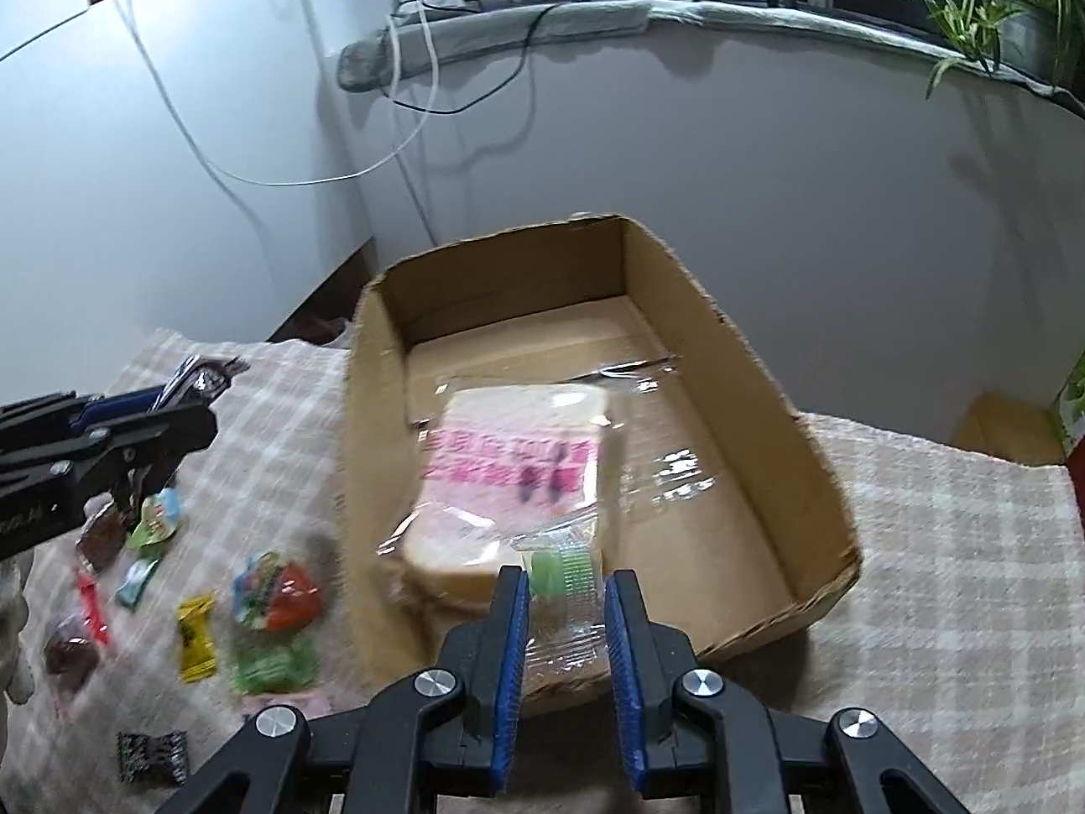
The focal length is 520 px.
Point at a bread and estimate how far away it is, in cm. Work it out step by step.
Location: (513, 455)
Edge pixels: (424, 468), (577, 510)
Size in the image = sqrt((577 - 424)**2 + (510 - 468)**2) = 159 px
True size ~ 6.3 cm
Depth = focal length * true size / size in the image = 520 * 6.3 / 159 = 20.6 cm
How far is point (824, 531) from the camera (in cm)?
16.4
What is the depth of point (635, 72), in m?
0.438
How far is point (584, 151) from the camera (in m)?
0.531
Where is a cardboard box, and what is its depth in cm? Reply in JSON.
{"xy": [741, 565], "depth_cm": 20.2}
